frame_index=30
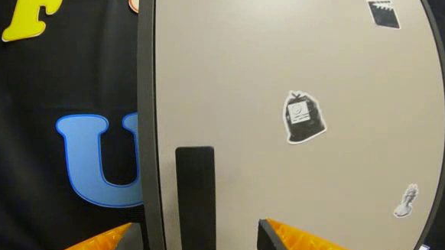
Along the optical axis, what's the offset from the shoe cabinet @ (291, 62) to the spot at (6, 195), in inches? Something like 11.4 inches.
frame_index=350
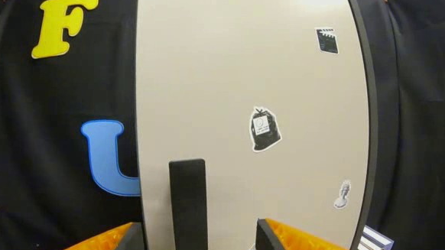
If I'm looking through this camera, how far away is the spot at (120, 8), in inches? Somewhere near 30.3 inches.
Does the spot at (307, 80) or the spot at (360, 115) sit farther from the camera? That would be the spot at (360, 115).
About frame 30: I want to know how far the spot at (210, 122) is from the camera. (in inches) Close to 9.1 inches.
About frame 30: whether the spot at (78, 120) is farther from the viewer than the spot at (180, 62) Yes.
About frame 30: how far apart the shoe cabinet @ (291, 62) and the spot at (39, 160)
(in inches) Around 28.0 inches, point to point.
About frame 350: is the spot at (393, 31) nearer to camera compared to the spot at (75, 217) No.
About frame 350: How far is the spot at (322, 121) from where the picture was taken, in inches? The depth is 12.1 inches.
